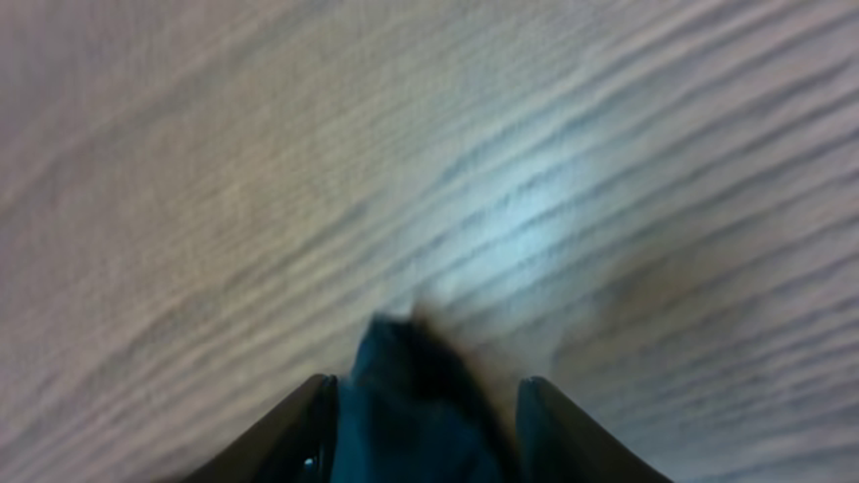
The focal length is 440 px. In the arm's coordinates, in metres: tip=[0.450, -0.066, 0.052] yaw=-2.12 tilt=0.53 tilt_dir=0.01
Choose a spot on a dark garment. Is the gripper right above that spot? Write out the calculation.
Dark garment: pixel (397, 424)
Spot straight below the gripper: (477, 341)
Gap right in the image ≈ -0.022 m
Gap up in the image ≈ -0.024 m
Image right, in the arm's axes = (cos(yaw), sin(yaw)) = (cos(-2.12), sin(-2.12)) = (-0.522, -0.853)
Image up, in the arm's axes = (-sin(yaw), cos(yaw)) = (0.853, -0.522)
Move = gap right · image right + gap up · image up = -0.022 · (-0.522, -0.853) + (-0.024) · (0.853, -0.522) = (-0.009, 0.031) m
Goal = tip + move = (0.450, -0.066) + (-0.009, 0.031) = (0.441, -0.035) m
Distance to move = √((-0.009)² + 0.031²) = 0.032 m
Lined up (within 0.02 m)? 0.032 ≥ 0.02, so no
